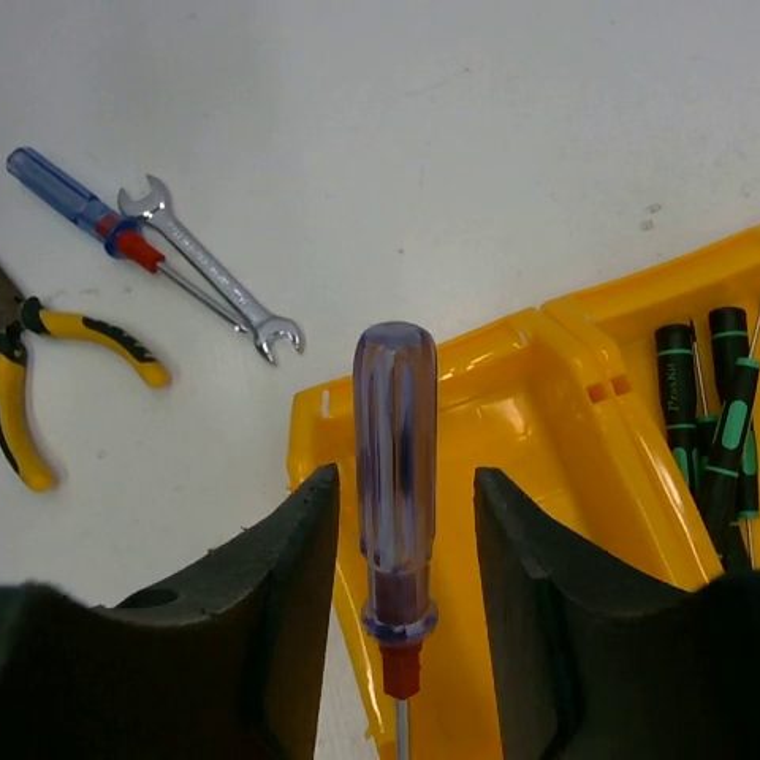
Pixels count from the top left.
Which one's closer to my fingers, the yellow-black pliers or the green screwdriver at x=716, y=499? The green screwdriver
Before grasping the wrench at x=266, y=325, does the gripper need to go left? Yep
What is the distance between the camera and the wrench? 32.6cm
